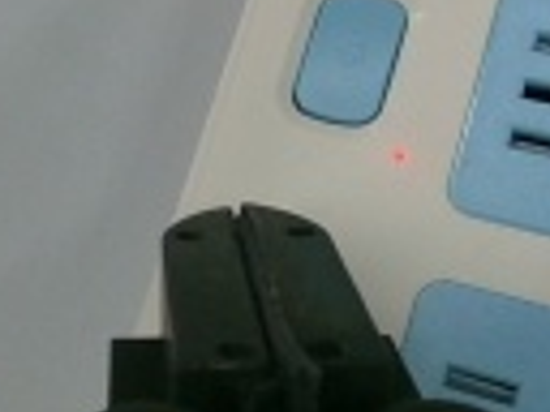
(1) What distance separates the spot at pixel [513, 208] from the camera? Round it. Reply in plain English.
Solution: It's about 11 cm away.
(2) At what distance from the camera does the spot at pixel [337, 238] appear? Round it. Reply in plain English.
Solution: Somewhere near 11 cm.
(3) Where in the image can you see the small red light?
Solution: [401, 156]
